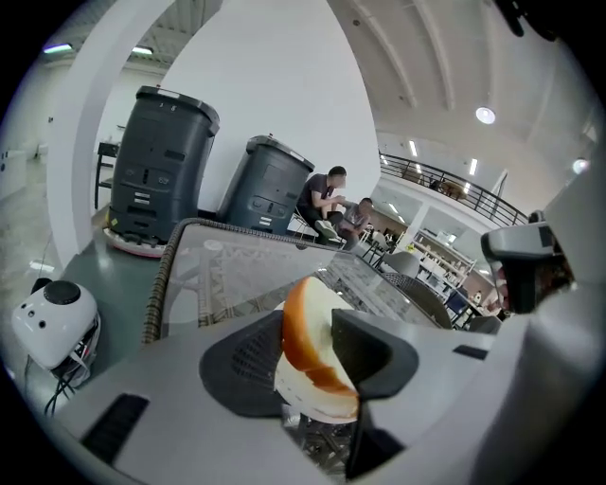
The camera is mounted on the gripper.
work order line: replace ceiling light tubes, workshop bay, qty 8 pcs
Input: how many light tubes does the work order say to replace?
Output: the work order says to replace 8 pcs.
Input: Depth of the spot at pixel (402, 134) from the viewer? No need to be exact.
Output: 4.7 metres
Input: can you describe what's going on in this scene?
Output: a fisheye view from a gripper shows it working in a big, white-walled indoor space with an upper level behind a railing. two large dark bins or containers stand on the left near a white device, and a couple of people are sitting in the background. there's a woven-edged glass-topped surface just past the gripper.
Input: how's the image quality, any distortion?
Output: strong fisheye distortion with dark corners, a bit soft
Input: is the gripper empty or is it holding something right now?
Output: it's holding something, with its dark jaws closed around a piece of bread.
